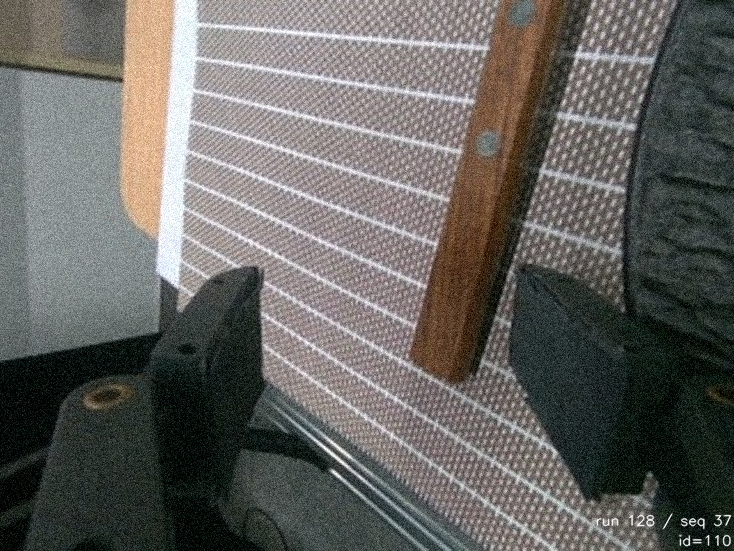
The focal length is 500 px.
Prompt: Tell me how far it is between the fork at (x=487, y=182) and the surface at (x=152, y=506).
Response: 9.3 centimeters.

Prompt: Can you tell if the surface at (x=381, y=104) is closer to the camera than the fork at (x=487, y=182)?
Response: No.

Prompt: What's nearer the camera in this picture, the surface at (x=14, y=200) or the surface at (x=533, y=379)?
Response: The surface at (x=533, y=379).

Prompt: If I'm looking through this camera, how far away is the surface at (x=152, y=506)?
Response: 5.1 centimeters.

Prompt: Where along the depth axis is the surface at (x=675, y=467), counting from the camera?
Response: 6.5 centimeters.

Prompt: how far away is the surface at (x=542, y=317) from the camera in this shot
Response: 8.8 centimeters.

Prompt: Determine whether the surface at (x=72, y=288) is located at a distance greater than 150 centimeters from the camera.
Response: No.

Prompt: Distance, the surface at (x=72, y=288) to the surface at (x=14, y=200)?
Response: 23.5 centimeters.

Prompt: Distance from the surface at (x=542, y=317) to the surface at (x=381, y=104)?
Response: 8.5 centimeters.

